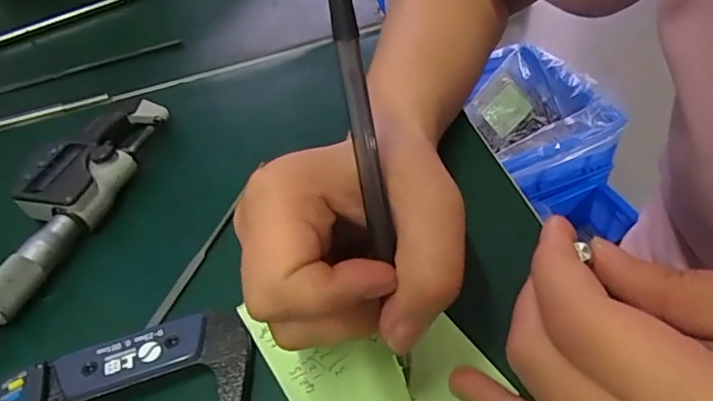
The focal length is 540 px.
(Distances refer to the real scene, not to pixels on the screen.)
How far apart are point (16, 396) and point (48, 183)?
0.108m

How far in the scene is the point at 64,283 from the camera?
257 millimetres

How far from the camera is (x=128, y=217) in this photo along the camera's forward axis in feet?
0.948

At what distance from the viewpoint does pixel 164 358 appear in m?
0.211

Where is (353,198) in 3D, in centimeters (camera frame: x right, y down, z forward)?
(-0.1, -0.1, 18.0)

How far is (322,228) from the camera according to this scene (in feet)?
0.559

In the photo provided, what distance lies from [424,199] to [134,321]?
0.162m

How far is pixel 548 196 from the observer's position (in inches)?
35.86

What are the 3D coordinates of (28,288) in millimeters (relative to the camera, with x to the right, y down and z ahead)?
(-143, 38, 243)

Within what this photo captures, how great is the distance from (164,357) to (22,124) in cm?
21.8

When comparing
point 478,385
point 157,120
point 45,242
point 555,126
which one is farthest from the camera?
point 555,126

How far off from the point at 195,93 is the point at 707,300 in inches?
11.41

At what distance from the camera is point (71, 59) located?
449 millimetres

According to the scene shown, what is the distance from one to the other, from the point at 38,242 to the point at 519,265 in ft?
0.707

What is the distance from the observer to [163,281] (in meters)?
0.279

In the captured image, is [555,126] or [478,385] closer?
[478,385]

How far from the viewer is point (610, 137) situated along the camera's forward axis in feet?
2.787

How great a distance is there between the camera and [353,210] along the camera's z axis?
0.593 ft

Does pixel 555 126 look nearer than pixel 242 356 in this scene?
No

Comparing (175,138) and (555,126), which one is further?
(555,126)

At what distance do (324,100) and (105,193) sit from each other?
14.3 cm

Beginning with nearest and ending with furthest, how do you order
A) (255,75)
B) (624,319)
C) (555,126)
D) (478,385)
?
(624,319)
(478,385)
(255,75)
(555,126)

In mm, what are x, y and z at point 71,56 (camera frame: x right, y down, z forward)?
(-239, -122, 447)
